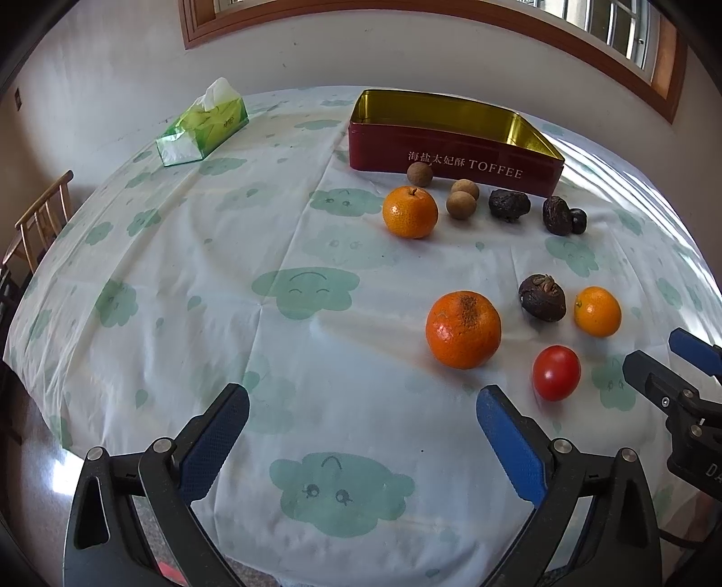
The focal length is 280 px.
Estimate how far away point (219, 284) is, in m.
0.180
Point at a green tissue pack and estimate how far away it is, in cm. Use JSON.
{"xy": [203, 126], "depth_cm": 28.0}
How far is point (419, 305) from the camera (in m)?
0.170
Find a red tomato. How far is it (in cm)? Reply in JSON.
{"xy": [556, 372], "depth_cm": 11.8}
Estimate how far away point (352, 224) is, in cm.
21.1
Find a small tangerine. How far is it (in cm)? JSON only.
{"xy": [409, 211], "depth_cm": 17.9}
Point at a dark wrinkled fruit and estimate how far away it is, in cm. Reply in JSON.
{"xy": [541, 297], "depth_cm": 15.1}
